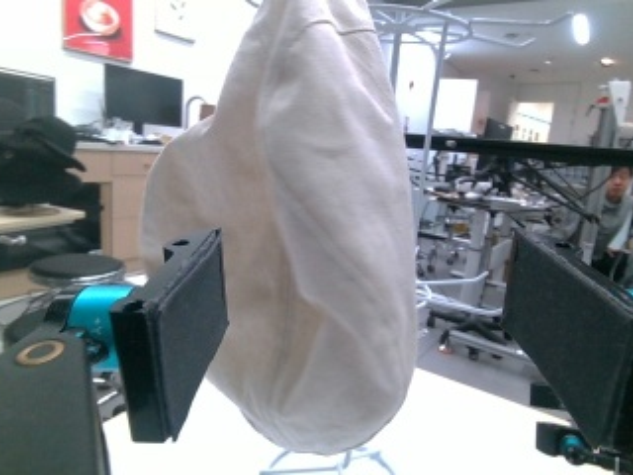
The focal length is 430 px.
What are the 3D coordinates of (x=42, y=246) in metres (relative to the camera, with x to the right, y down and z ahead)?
(-1.556, 0.050, 2.450)

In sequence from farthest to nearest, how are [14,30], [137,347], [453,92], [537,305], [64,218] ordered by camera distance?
[453,92]
[14,30]
[64,218]
[537,305]
[137,347]

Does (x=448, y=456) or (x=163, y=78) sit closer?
(x=448, y=456)

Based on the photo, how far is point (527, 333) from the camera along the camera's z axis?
0.095 m

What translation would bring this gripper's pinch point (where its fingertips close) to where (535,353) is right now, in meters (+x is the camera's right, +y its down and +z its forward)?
(0.036, 0.018, -0.021)

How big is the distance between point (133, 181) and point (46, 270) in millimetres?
1392

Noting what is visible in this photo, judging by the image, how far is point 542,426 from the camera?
0.335 m

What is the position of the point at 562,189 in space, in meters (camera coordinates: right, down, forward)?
(1.061, -0.210, 1.824)

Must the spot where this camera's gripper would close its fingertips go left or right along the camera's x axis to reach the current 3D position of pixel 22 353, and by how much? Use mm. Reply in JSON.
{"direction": "left", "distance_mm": 55}

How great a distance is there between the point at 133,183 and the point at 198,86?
1322 mm

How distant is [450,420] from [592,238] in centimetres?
168.8

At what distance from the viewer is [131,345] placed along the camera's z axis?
0.068 m

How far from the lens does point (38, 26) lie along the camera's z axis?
2751 millimetres

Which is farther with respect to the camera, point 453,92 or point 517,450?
point 453,92

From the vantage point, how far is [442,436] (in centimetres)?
49.1

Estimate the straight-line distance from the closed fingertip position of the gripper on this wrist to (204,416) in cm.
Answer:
44.6

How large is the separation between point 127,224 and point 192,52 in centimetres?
168.8

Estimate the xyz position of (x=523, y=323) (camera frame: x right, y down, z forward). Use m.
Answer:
(0.048, 0.020, 0.098)

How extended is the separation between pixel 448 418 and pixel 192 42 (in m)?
3.813

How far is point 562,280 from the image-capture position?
0.083m

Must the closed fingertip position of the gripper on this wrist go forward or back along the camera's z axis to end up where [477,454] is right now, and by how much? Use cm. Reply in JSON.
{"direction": "forward", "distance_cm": 35.0}

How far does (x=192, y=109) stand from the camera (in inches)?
145.37

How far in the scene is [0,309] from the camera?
2.088 meters

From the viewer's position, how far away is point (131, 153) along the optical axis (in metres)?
2.808

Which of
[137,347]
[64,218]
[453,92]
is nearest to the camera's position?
[137,347]

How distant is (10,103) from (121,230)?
1.298m

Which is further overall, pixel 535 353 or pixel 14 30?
pixel 14 30
